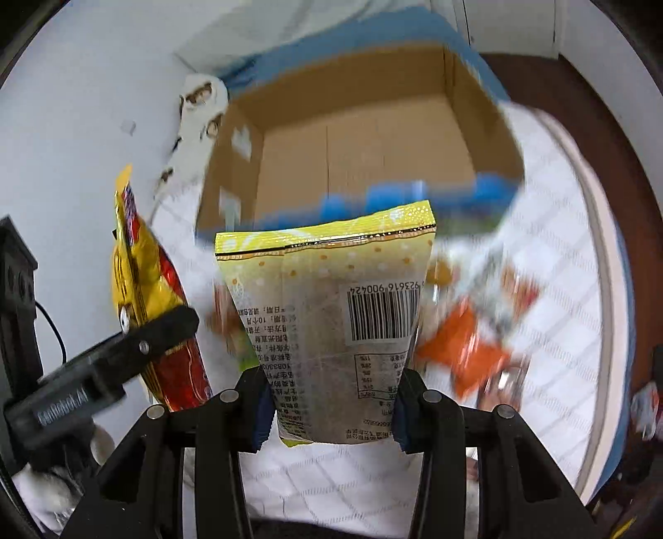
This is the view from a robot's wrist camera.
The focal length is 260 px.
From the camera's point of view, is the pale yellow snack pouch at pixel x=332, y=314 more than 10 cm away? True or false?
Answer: False.
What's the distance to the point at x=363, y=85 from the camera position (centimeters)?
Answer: 29.3 cm.
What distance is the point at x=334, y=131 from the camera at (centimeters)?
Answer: 34.6 cm.
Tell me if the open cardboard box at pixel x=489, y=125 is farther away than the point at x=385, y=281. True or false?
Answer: True.
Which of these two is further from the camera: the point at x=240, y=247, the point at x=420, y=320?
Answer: The point at x=420, y=320.
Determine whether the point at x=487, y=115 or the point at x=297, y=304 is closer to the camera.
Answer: The point at x=297, y=304.
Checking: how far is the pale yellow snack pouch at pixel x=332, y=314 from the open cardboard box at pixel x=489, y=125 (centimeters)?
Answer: 28.2 cm.
